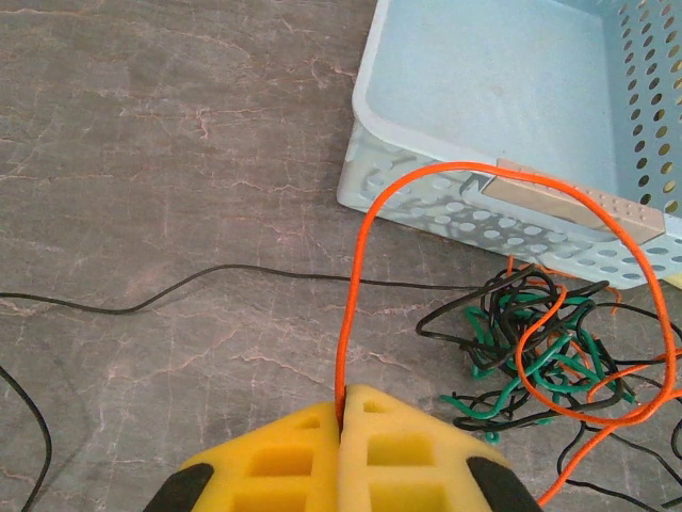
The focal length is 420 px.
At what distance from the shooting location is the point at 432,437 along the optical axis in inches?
2.57

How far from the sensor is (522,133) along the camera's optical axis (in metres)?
0.297

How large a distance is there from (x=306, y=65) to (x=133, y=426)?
0.239m

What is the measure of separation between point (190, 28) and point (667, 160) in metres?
0.318

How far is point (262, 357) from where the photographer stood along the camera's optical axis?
0.677 ft

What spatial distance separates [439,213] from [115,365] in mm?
175

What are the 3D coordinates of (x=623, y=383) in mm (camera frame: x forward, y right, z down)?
(215, 149, 65)

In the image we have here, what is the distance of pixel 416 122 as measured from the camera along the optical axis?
281 millimetres

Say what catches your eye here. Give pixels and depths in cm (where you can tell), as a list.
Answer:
- blue basket (368, 129): 16.5 cm
- orange cable (360, 241)
- loose black cable (214, 269)

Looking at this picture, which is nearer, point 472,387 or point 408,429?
point 408,429

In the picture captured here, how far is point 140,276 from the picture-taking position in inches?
8.24

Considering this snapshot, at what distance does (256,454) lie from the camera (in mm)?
65

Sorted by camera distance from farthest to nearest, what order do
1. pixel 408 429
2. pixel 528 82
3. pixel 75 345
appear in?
pixel 528 82, pixel 75 345, pixel 408 429

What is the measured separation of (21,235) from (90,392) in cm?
8.6

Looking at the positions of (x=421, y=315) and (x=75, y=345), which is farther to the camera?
(x=421, y=315)

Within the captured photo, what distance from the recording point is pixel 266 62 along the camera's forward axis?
278 mm

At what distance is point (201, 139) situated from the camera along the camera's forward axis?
0.807 ft

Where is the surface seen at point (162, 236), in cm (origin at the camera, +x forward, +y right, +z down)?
(21.9, -9.1, -1.1)
